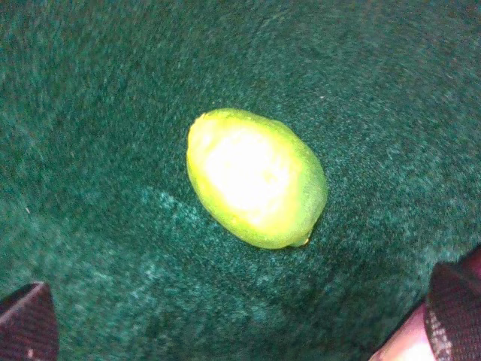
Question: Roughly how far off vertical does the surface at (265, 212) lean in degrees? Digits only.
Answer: 76

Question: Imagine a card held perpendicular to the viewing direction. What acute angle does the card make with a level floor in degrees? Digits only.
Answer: 14

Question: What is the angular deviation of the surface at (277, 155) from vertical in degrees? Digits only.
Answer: 68

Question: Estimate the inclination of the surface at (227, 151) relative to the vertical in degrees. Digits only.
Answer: 58

